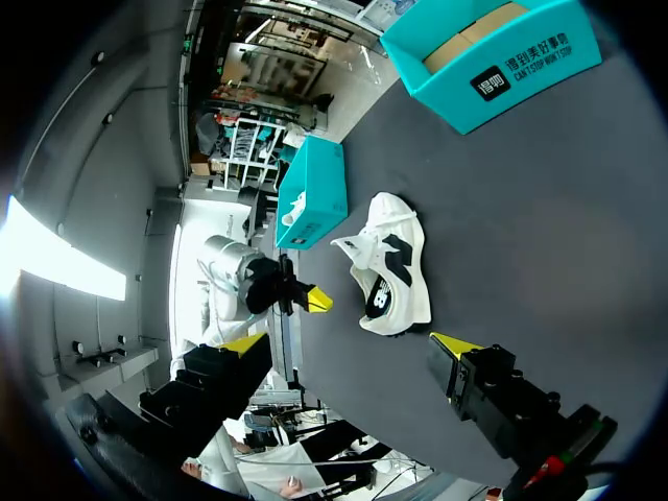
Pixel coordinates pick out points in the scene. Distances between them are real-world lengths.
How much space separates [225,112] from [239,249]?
10.852 ft

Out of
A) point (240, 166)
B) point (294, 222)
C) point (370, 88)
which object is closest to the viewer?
point (294, 222)

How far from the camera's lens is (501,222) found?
26.7 cm

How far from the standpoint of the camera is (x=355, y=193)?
24.86 inches

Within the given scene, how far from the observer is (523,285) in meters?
0.231

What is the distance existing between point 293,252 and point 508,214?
1.037 metres

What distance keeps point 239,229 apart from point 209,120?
2748mm

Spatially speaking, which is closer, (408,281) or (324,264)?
(408,281)

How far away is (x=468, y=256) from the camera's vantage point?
318 millimetres

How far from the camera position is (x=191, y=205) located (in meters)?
4.202

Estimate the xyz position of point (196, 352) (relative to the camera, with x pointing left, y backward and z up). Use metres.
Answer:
(0.064, -0.068, -0.039)

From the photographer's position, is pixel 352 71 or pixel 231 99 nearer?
pixel 231 99

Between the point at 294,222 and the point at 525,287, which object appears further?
the point at 294,222

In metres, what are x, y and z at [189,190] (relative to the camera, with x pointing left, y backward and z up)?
(3.928, -4.116, 1.618)

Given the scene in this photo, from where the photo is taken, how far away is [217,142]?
2896 millimetres

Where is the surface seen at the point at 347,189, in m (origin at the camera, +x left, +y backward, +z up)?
(0.011, -0.675, 0.214)

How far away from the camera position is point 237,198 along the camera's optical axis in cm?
455.7

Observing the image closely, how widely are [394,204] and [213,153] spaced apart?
421.5 centimetres

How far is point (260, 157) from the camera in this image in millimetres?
3648

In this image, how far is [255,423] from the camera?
1668 millimetres

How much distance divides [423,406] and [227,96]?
12.319ft

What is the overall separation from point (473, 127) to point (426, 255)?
25.7 cm

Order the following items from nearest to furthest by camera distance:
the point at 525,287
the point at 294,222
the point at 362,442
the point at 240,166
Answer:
the point at 525,287, the point at 294,222, the point at 362,442, the point at 240,166
